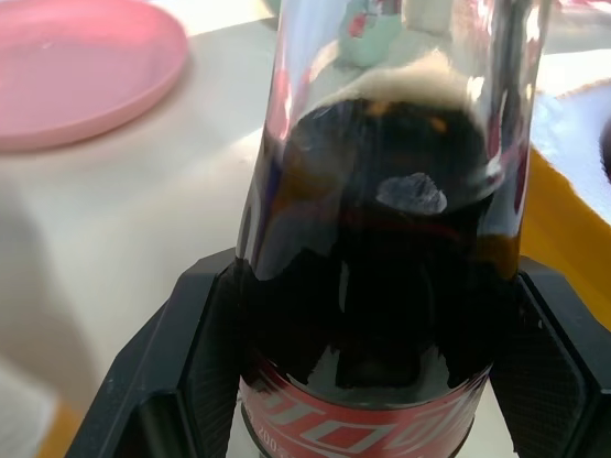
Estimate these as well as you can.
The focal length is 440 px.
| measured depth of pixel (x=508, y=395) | 77 millimeters |
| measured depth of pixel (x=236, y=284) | 77 millimeters |
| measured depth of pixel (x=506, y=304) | 69 millimeters |
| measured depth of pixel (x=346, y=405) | 68 millimeters |
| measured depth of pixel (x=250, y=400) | 82 millimeters |
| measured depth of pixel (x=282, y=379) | 71 millimeters |
